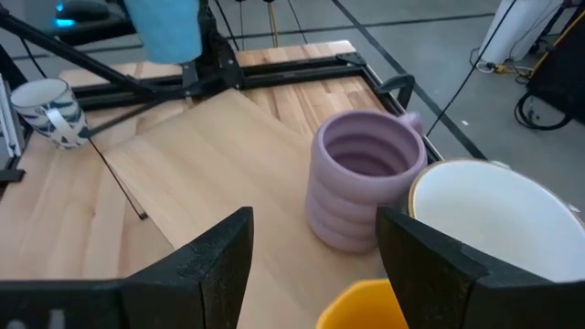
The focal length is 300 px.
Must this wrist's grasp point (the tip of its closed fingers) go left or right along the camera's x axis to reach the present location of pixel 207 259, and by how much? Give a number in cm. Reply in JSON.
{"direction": "left", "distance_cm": 2.9}

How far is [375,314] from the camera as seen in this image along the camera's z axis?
0.596 feet

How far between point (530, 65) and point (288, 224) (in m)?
3.046

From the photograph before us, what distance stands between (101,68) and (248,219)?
63.6 centimetres

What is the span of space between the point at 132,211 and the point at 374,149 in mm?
397

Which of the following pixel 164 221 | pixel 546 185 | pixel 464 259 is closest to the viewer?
pixel 464 259

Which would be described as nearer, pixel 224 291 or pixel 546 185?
pixel 224 291

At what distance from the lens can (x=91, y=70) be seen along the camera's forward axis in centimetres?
57.2

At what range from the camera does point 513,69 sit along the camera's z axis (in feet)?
7.805

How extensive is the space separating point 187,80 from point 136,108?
0.125m

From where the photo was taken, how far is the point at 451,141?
183.7 cm

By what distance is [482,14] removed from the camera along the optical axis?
3.269 meters

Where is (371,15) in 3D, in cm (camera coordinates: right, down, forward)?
(87.2, -162.9, 316.6)

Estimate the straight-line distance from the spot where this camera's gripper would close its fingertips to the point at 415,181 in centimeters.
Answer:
9.6

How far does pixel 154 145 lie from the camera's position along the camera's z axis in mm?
365

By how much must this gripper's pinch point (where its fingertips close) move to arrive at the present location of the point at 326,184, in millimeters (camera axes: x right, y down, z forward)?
(17, -6, 112)

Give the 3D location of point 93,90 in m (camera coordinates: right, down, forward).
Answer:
(-0.432, -0.171, 0.651)

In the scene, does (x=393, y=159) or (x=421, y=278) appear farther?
(x=393, y=159)

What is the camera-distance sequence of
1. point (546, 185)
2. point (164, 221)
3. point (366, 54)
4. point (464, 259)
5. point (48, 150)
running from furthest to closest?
point (366, 54)
point (546, 185)
point (48, 150)
point (164, 221)
point (464, 259)

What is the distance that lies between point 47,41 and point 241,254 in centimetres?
64.7

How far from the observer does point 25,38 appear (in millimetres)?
510

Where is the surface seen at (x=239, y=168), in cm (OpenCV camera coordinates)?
(-5.8, 0.1, 34.4)

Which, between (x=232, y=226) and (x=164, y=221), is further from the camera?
(x=164, y=221)

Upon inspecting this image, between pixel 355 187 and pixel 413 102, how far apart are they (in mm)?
2136

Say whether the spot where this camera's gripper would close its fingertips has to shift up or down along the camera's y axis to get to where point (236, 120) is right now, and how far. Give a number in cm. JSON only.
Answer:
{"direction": "up", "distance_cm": 8.2}

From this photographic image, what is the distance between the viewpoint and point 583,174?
65.56 inches

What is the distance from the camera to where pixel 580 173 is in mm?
1670
